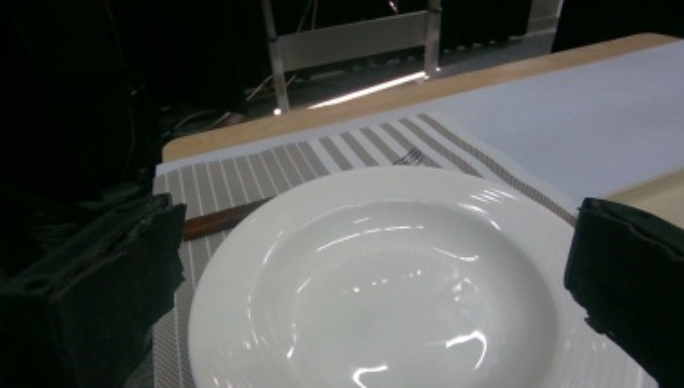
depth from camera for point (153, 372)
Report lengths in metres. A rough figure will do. approximately 0.21 metres
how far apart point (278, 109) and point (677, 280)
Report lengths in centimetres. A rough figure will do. approximately 182 centimetres
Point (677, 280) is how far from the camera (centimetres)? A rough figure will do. approximately 6 centimetres
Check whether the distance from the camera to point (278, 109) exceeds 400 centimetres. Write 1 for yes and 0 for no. 0
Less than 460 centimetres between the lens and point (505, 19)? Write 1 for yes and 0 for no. 1
